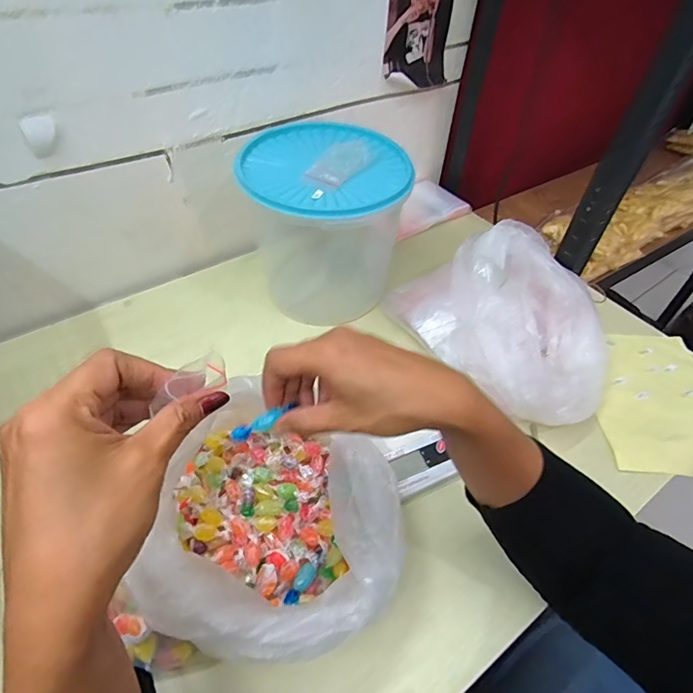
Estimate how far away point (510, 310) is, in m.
0.485
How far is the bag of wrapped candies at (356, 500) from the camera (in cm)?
37.6
